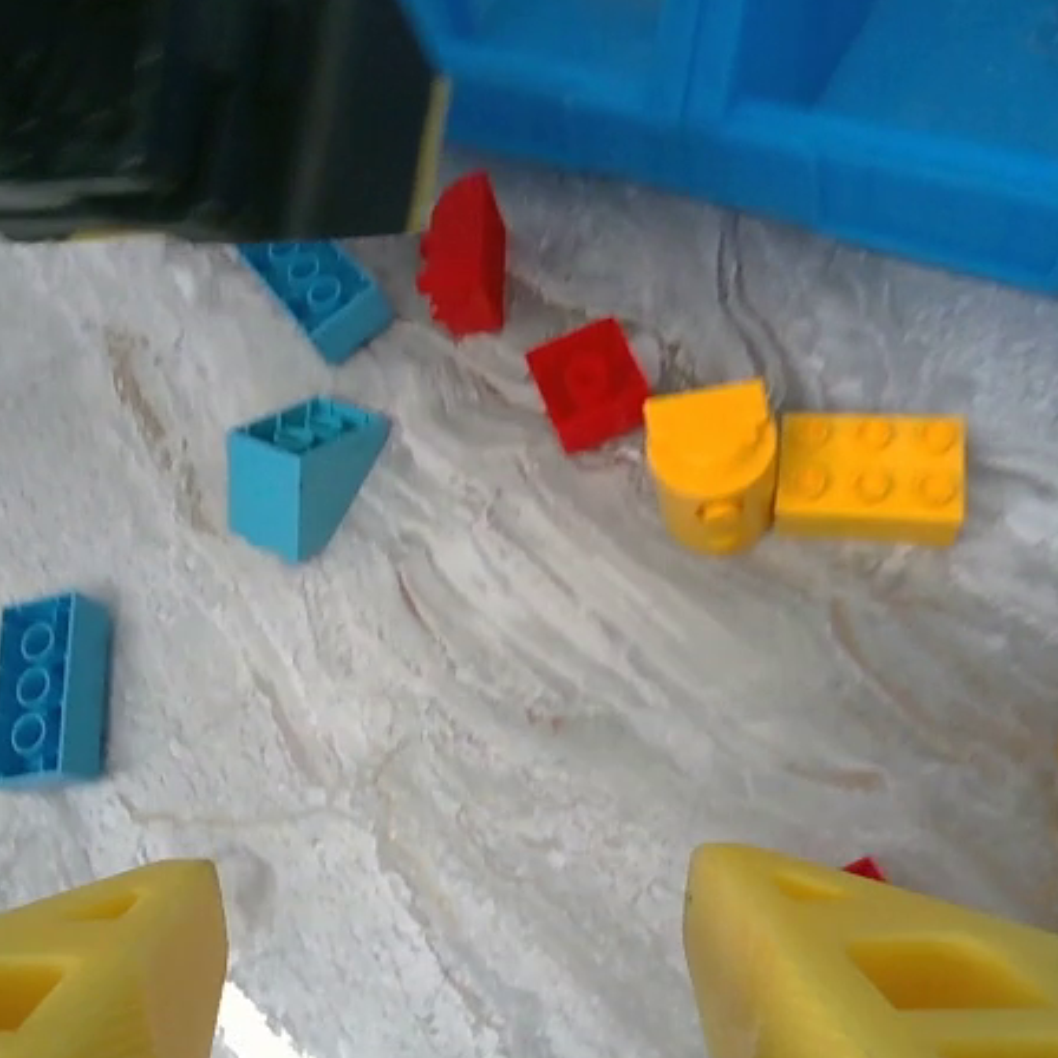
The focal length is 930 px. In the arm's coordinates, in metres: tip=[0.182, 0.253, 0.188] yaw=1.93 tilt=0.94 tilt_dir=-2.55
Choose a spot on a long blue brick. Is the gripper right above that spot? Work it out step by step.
Long blue brick: at (48, 721)
Going straight down, the gripper lands at: (656, 960)
Gap right in the image ≈ -0.186 m
Gap up in the image ≈ 0.076 m
Image right, in the arm's axes = (cos(yaw), sin(yaw)) = (cos(1.93), sin(1.93)) = (-0.352, 0.936)
Image up, in the arm's axes = (-sin(yaw), cos(yaw)) = (-0.936, -0.352)
Move = gap right × image right + gap up × image up = -0.186 × (-0.352, 0.936) + 0.076 × (-0.936, -0.352) = (-0.006, -0.201) m
New position = tip + move = (0.182, 0.253) + (-0.006, -0.201) = (0.176, 0.052) m
Length of the move = √((-0.006)² + (-0.201)²) = 0.201 m
Lined up (within 0.02 m)? 0.201 ≥ 0.02, so no
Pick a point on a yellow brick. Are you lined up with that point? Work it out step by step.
Yellow brick: at (860, 475)
Going straight down, the gripper lands at: (656, 960)
Gap right in the image ≈ 0.072 m
Gap up in the image ≈ 0.118 m
Image right, in the arm's axes = (cos(yaw), sin(yaw)) = (cos(1.93), sin(1.93)) = (-0.352, 0.936)
Image up, in the arm's axes = (-sin(yaw), cos(yaw)) = (-0.936, -0.352)
Move = gap right × image right + gap up × image up = 0.072 × (-0.352, 0.936) + 0.118 × (-0.936, -0.352) = (-0.136, 0.026) m
New position = tip + move = (0.182, 0.253) + (-0.136, 0.026) = (0.046, 0.279) m
Length of the move = √((-0.136)² + 0.026²) = 0.138 m
Lined up (within 0.02 m)? 0.138 ≥ 0.02, so no
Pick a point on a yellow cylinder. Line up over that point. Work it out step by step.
Yellow cylinder: at (714, 440)
Going straight down, the gripper lands at: (656, 960)
Gap right in the image ≈ 0.035 m
Gap up in the image ≈ 0.122 m
Image right, in the arm's axes = (cos(yaw), sin(yaw)) = (cos(1.93), sin(1.93)) = (-0.352, 0.936)
Image up, in the arm's axes = (-sin(yaw), cos(yaw)) = (-0.936, -0.352)
Move = gap right × image right + gap up × image up = 0.035 × (-0.352, 0.936) + 0.122 × (-0.936, -0.352) = (-0.127, -0.010) m
New position = tip + move = (0.182, 0.253) + (-0.127, -0.010) = (0.055, 0.243) m
Length of the move = √((-0.127)² + (-0.010)²) = 0.127 m
Lined up before moving (within 0.02 m)? 0.127 ≥ 0.02, so no
